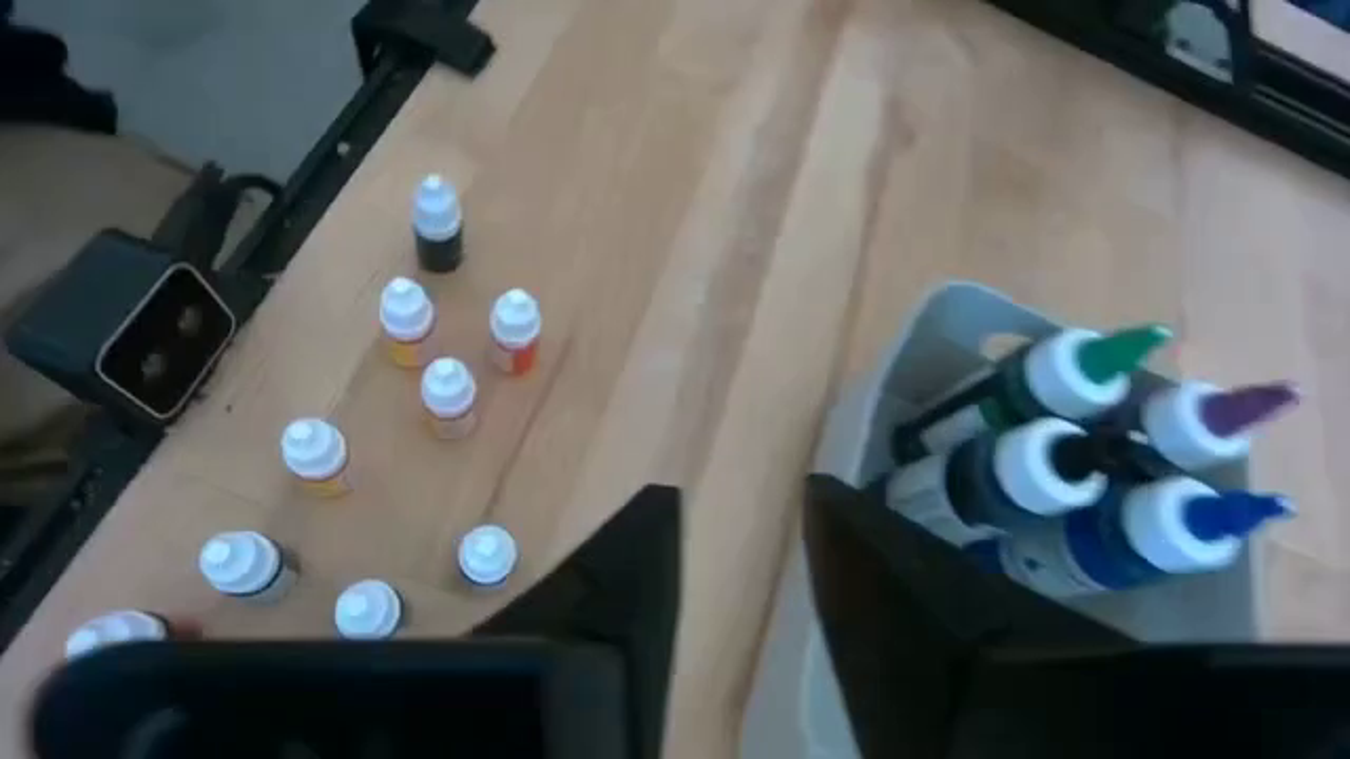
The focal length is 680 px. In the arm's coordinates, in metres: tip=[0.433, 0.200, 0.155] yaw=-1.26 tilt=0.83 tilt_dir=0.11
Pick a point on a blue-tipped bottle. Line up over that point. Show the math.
Blue-tipped bottle: at (1173, 530)
Spot straight below the gripper: (614, 619)
Gap right in the image ≈ 0.157 m
Gap up in the image ≈ 0.019 m
Image right, in the arm's axes = (cos(yaw), sin(yaw)) = (cos(-1.26), sin(-1.26)) = (0.306, -0.952)
Image up, in the arm's axes = (-sin(yaw), cos(yaw)) = (0.952, 0.306)
Move = gap right × image right + gap up × image up = 0.157 × (0.306, -0.952) + 0.019 × (0.952, 0.306) = (0.066, -0.144) m
New position = tip + move = (0.433, 0.200) + (0.066, -0.144) = (0.499, 0.056) m
Length of the move = √(0.066² + (-0.144)²) = 0.158 m
Lined up before the move (within 0.02 m)? 0.158 ≥ 0.02, so no
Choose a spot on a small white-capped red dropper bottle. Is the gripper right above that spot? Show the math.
Small white-capped red dropper bottle: at (448, 380)
Spot straight below the gripper: (614, 619)
Gap right in the image ≈ -0.065 m
Gap up in the image ≈ 0.067 m
Image right, in the arm's axes = (cos(yaw), sin(yaw)) = (cos(-1.26), sin(-1.26)) = (0.306, -0.952)
Image up, in the arm's axes = (-sin(yaw), cos(yaw)) = (0.952, 0.306)
Move = gap right × image right + gap up × image up = -0.065 × (0.306, -0.952) + 0.067 × (0.952, 0.306) = (0.044, 0.082) m
New position = tip + move = (0.433, 0.200) + (0.044, 0.082) = (0.477, 0.282) m
Length of the move = √(0.044² + 0.082²) = 0.093 m
Lined up (within 0.02 m)? 0.093 ≥ 0.02, so no
